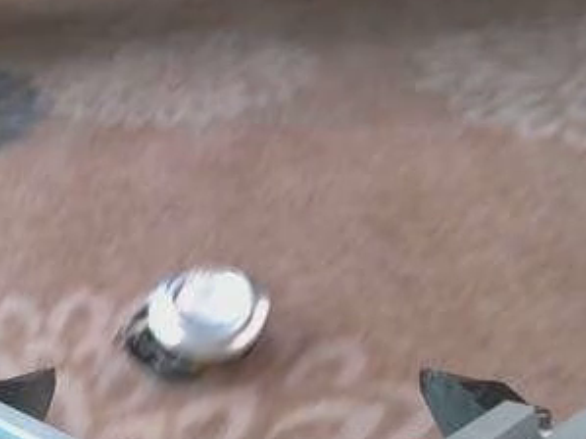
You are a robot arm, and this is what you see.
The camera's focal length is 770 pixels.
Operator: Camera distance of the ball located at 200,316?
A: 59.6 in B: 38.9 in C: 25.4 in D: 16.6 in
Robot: D: 16.6 in
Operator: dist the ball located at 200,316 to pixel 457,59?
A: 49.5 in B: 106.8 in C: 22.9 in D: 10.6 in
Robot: C: 22.9 in
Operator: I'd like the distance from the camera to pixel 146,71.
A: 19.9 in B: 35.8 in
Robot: B: 35.8 in
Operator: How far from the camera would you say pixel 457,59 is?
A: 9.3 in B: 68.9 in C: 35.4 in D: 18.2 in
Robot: C: 35.4 in
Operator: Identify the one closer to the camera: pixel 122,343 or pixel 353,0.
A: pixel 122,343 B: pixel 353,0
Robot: A: pixel 122,343
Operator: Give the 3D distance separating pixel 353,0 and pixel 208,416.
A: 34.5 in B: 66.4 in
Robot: A: 34.5 in
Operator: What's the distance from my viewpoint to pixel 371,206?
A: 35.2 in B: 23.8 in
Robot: B: 23.8 in
